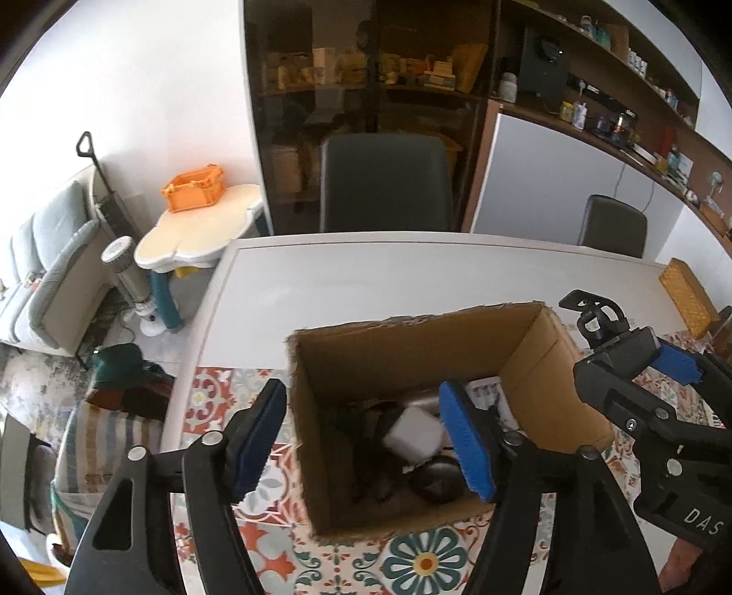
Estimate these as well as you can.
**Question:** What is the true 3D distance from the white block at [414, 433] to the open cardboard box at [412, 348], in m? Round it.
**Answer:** 0.08 metres

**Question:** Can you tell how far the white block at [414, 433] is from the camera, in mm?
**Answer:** 238 millimetres

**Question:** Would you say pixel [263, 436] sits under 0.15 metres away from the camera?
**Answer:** Yes

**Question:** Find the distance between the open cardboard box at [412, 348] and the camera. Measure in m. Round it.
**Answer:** 0.24 metres

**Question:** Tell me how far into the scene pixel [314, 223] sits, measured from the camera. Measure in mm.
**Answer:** 1245 millimetres

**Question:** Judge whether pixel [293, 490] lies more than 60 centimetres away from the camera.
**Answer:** No

